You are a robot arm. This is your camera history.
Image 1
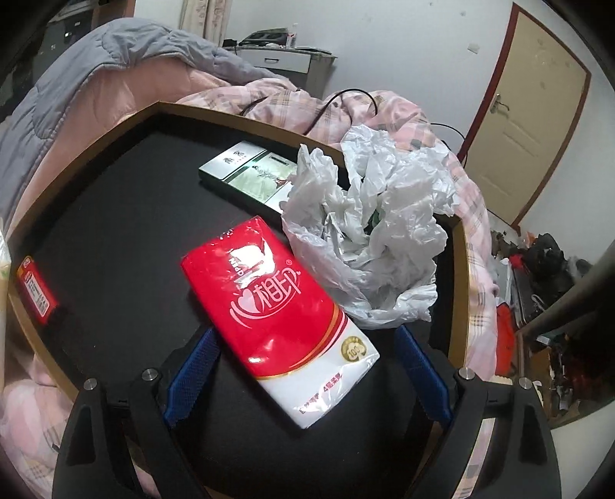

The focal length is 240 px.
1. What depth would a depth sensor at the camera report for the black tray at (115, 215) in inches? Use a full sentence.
The distance between the camera and the black tray at (115, 215) comes out to 5.0 inches.
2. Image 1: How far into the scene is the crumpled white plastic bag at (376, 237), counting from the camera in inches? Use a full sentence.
In camera coordinates, the crumpled white plastic bag at (376, 237) has a depth of 4.5 inches.
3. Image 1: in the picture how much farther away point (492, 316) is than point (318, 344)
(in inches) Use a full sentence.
Point (492, 316) sits deeper in the scene than point (318, 344), by 3.8 inches.
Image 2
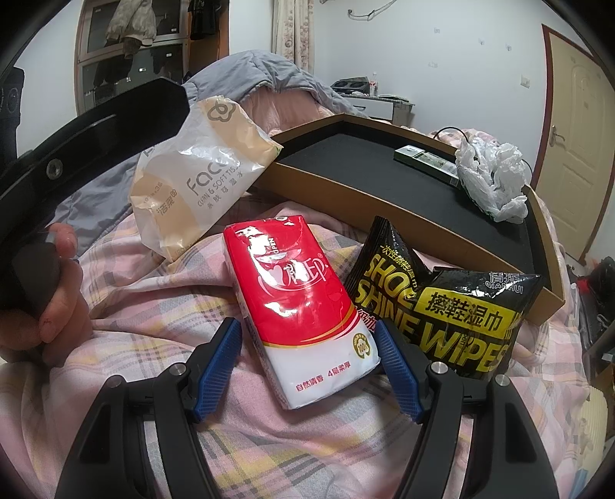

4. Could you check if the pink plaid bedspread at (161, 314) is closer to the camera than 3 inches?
No.
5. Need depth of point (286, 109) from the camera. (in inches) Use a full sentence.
Seen from the camera, point (286, 109) lies at a depth of 21.0 inches.
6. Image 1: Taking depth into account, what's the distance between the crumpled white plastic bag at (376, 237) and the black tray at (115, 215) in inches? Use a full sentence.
The direct distance between the crumpled white plastic bag at (376, 237) and the black tray at (115, 215) works out to 6.9 inches.
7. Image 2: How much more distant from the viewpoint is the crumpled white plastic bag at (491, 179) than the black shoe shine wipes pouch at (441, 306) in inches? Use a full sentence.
Along the optical axis, the crumpled white plastic bag at (491, 179) is offset behind the black shoe shine wipes pouch at (441, 306) by 3.7 inches.
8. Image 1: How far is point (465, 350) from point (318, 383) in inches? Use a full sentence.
Between point (465, 350) and point (318, 383), the distance is 3.3 inches.
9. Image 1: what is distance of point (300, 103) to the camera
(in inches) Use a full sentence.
The depth of point (300, 103) is 13.2 inches.
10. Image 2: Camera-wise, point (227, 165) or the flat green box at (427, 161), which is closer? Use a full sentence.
For point (227, 165) versus the flat green box at (427, 161), closer to the camera is point (227, 165).
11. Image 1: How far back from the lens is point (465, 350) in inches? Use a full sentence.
Point (465, 350) sits 4.0 inches from the camera.
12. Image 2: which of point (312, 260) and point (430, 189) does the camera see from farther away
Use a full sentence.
Measured from the camera, the farther of point (312, 260) and point (430, 189) is point (430, 189).
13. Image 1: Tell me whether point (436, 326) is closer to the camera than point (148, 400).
No.
